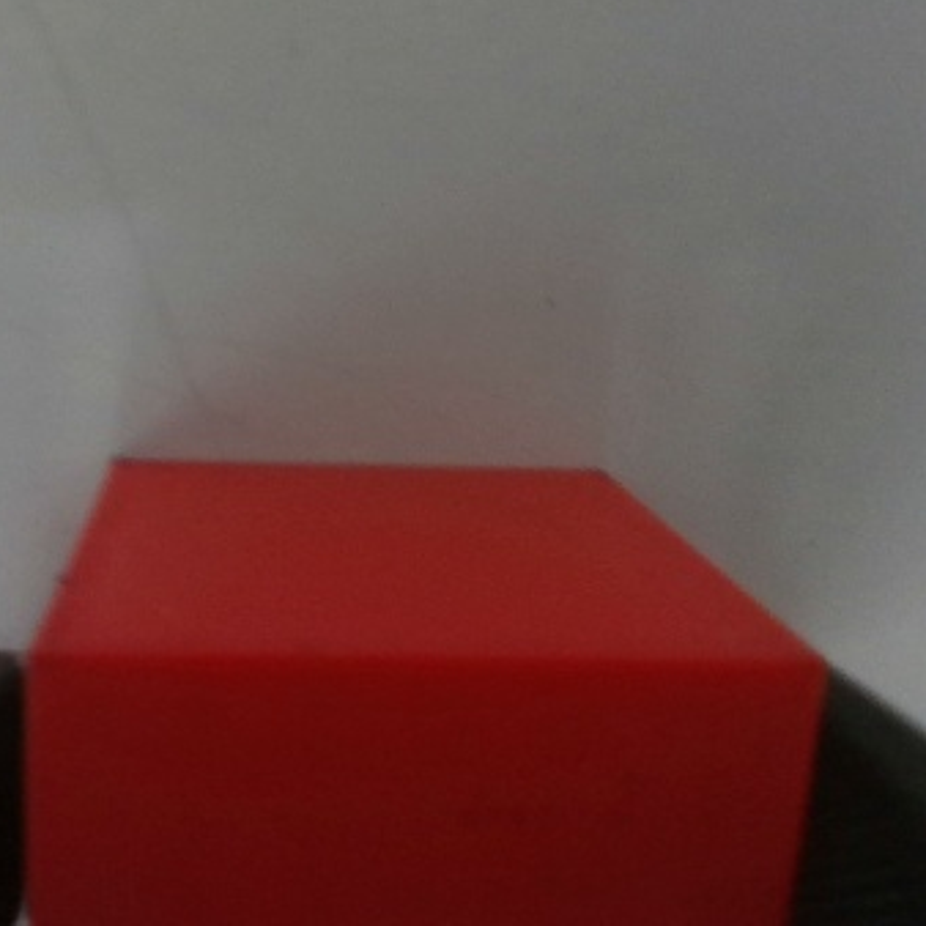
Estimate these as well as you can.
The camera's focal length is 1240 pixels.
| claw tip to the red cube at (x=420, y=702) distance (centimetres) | 3.3 |
